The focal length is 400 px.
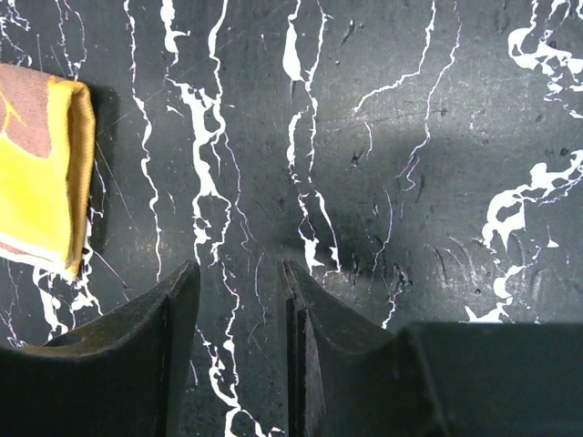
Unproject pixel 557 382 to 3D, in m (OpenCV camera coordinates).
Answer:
(0.021, 0.013, 0.033)

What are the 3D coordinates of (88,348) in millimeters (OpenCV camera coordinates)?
(-34, 22, 63)

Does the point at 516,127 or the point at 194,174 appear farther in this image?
the point at 194,174

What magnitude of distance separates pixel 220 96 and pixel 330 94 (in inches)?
2.30

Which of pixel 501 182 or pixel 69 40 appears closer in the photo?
pixel 501 182

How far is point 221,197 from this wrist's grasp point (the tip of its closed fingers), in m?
0.08

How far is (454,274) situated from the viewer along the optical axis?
0.644 ft

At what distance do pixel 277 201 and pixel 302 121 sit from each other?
0.04 metres

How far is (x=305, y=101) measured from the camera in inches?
7.86

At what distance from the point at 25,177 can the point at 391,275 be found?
23.0cm

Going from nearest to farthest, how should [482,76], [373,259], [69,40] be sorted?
[482,76], [373,259], [69,40]

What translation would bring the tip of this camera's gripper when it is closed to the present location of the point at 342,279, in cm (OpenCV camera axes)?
(4.7, 1.4, 6.3)

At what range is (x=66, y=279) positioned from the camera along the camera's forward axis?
260 millimetres

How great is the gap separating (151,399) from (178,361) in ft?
0.10

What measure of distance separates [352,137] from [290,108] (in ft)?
0.12

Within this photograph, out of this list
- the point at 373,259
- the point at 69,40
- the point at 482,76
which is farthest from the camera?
the point at 69,40

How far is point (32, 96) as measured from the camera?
218 millimetres

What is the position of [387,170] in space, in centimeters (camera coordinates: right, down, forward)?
(4.6, -2.3, 19.6)

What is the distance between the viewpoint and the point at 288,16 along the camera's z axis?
19.4 cm

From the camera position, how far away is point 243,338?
23.3cm

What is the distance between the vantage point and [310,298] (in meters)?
0.10

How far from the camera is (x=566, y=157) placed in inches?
6.95

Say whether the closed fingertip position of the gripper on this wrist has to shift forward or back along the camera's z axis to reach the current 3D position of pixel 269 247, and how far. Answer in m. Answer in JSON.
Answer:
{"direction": "forward", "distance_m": 0.070}

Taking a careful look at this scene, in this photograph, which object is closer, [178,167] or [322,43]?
[322,43]

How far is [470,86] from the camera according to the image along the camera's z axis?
180mm

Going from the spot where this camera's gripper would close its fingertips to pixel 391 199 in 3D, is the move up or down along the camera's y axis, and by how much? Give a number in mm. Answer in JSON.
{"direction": "up", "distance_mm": 28}

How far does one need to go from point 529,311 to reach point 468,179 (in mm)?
68
